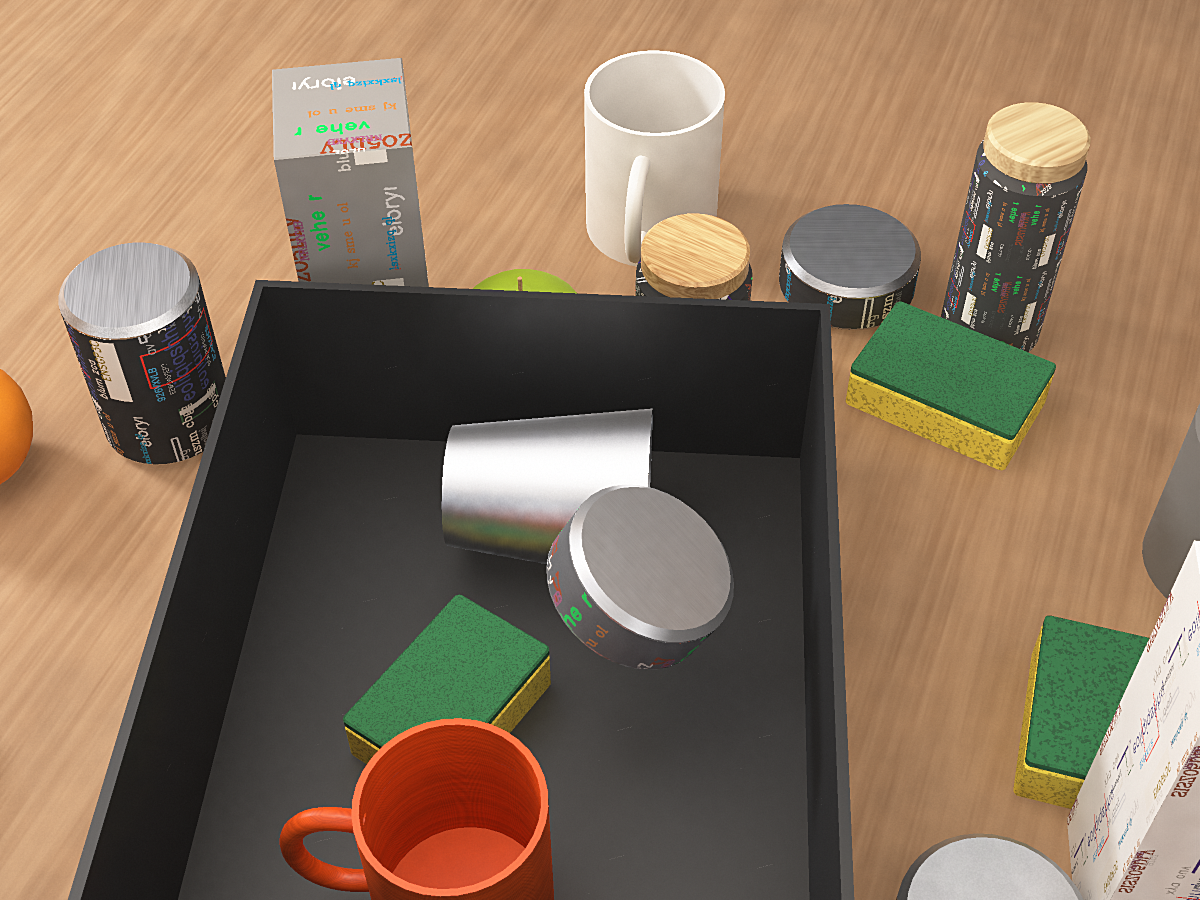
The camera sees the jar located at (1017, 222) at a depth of 87 centimetres.
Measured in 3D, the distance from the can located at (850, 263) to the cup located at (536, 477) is 28 centimetres.
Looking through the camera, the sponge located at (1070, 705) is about 76 centimetres away.
